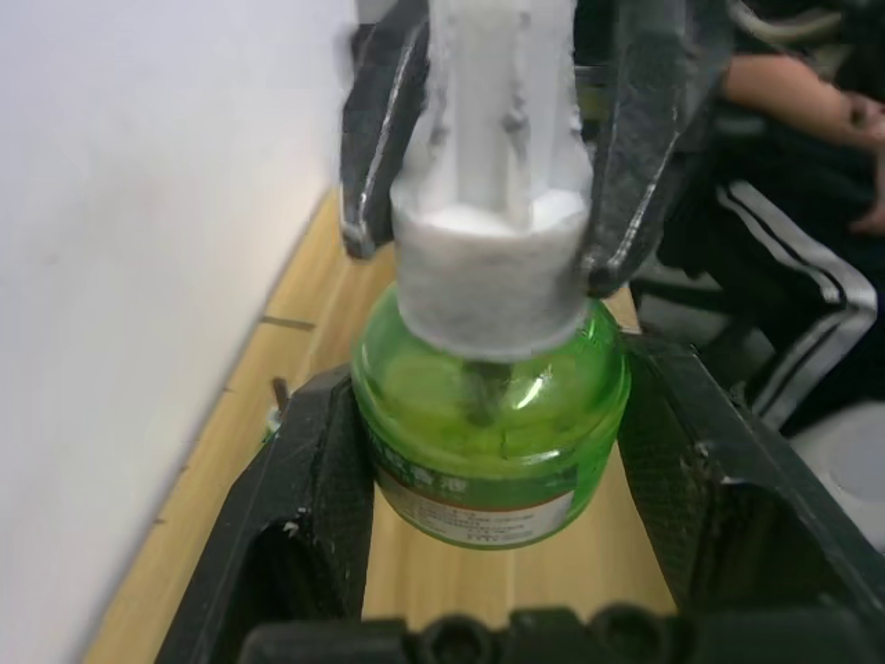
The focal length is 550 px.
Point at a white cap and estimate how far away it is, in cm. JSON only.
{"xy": [487, 263], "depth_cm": 5.8}
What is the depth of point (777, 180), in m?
0.817
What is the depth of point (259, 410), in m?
0.324
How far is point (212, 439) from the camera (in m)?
0.307
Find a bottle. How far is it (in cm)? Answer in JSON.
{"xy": [484, 429], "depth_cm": 6.9}
